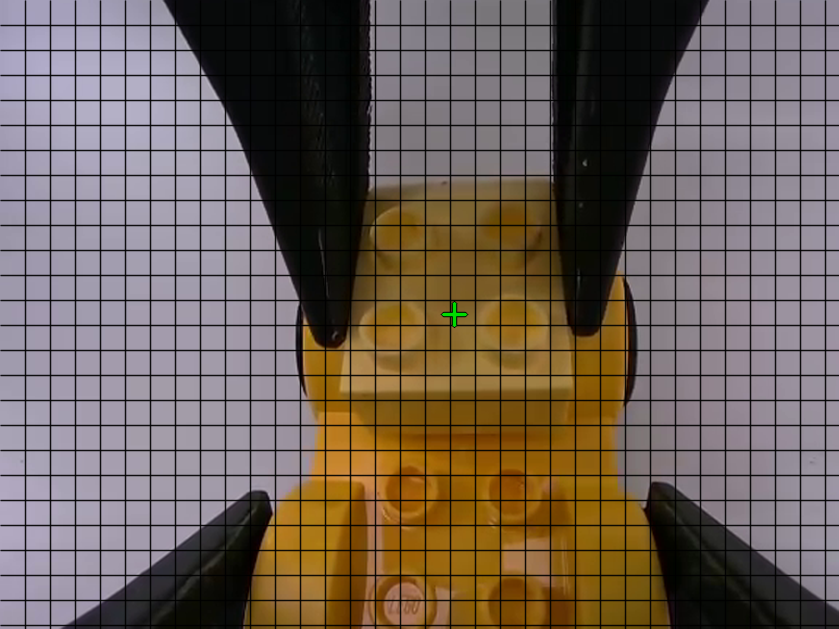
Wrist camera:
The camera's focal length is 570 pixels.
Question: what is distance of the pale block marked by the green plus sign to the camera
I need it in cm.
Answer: about 8.9 cm

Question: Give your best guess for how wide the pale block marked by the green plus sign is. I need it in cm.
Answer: about 3.3 cm

